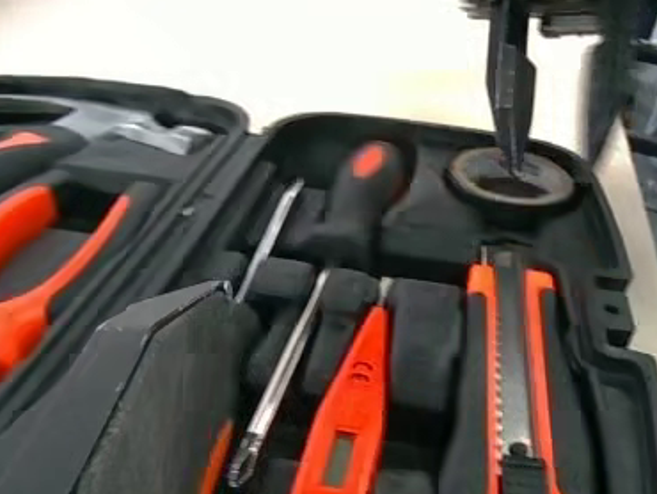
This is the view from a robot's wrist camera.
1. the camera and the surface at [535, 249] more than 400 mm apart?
no
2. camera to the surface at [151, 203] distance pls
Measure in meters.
Around 0.250 m.
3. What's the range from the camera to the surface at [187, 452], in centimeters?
I'd estimate 8.6 cm.
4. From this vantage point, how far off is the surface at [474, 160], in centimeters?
Its depth is about 29.3 cm.
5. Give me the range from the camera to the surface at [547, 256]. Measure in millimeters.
242 mm or so.
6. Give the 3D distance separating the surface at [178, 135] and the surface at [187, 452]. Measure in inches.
Looks like 9.4 in.
